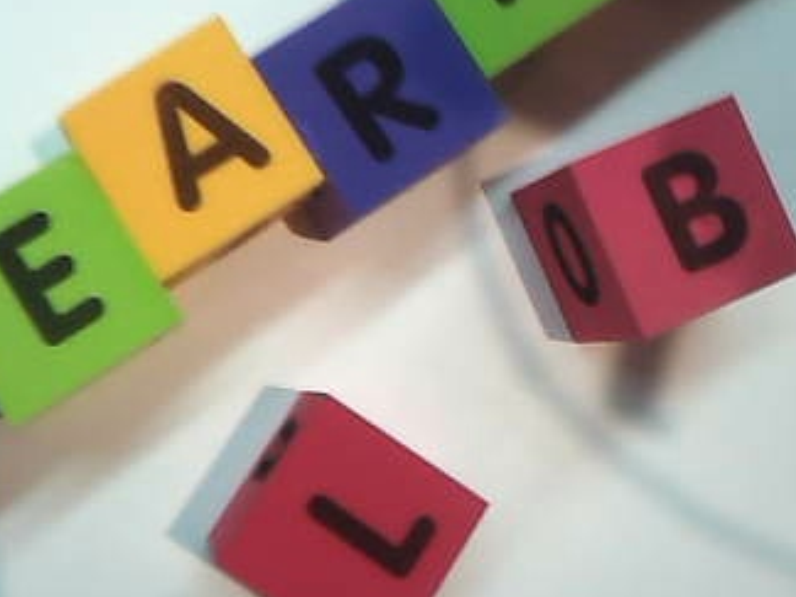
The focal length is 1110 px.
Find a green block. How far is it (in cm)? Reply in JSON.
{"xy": [38, 283], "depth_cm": 27.2}
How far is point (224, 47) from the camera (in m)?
0.284
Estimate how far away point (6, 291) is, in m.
0.271
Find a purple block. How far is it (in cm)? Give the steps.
Pixel: (377, 82)
Edges: (308, 25), (409, 182)
Apparent size = √((409 - 308)² + (182 - 25)²) = 187 px
True size ≈ 4.8 cm
Depth = focal length × true size / apparent size = 1110 × 4.8 / 187 = 28.5 cm
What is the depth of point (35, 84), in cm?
32.7
